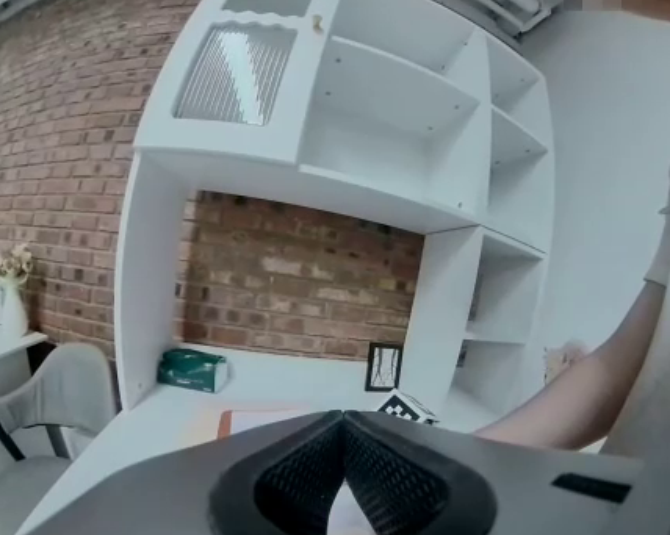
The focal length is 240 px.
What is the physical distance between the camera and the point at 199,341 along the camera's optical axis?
0.659 meters

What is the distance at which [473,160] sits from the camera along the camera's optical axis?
512 mm

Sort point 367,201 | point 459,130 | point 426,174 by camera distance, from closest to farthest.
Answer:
point 367,201
point 459,130
point 426,174

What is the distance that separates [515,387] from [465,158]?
0.658 meters

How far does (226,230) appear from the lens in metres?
0.670

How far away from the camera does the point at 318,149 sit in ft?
2.122

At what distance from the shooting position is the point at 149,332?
44.7 centimetres

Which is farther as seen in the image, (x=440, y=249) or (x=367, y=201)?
(x=440, y=249)

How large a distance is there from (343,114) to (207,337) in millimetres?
790

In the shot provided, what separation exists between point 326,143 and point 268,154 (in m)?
0.336

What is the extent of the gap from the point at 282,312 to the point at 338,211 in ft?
1.123

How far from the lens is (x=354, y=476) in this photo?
8.2cm

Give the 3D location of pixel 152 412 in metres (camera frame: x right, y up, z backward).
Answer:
(-0.388, -0.291, -0.369)

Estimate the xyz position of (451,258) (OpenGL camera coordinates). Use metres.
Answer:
(0.293, 0.026, -0.559)

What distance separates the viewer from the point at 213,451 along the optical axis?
0.061 m

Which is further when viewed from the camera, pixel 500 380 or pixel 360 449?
pixel 500 380

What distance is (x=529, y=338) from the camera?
1.740 ft

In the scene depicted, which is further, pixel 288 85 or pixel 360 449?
pixel 288 85

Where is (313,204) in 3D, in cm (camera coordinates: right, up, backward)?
(-5.4, 16.3, -60.2)

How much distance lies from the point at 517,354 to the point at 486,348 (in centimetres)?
12.3

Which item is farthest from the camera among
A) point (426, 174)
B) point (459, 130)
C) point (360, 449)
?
point (426, 174)

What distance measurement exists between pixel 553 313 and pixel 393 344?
1.591 feet

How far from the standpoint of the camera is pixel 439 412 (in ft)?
1.601
